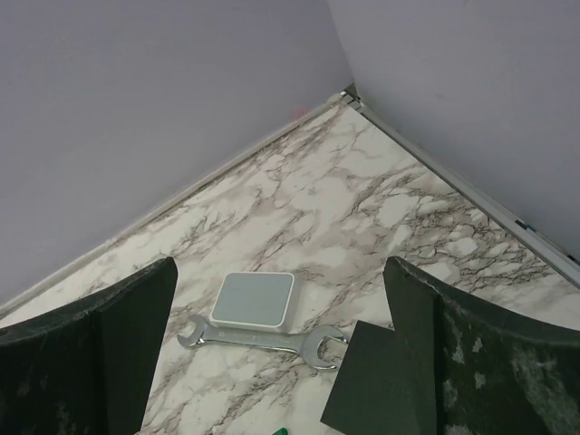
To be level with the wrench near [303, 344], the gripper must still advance 6 centimetres.
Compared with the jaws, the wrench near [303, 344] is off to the right.
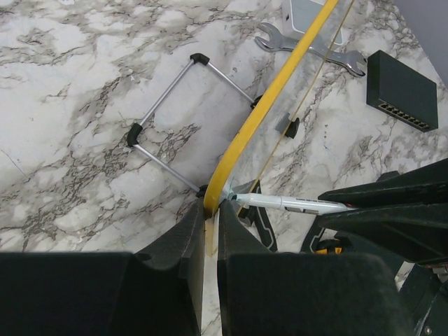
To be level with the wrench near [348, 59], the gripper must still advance 37 centimetres.
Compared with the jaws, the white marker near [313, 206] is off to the right.
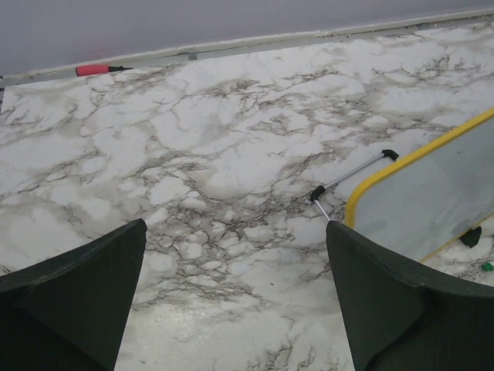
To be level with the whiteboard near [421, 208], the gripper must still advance 8 centimetres.
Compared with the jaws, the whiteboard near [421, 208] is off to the right.
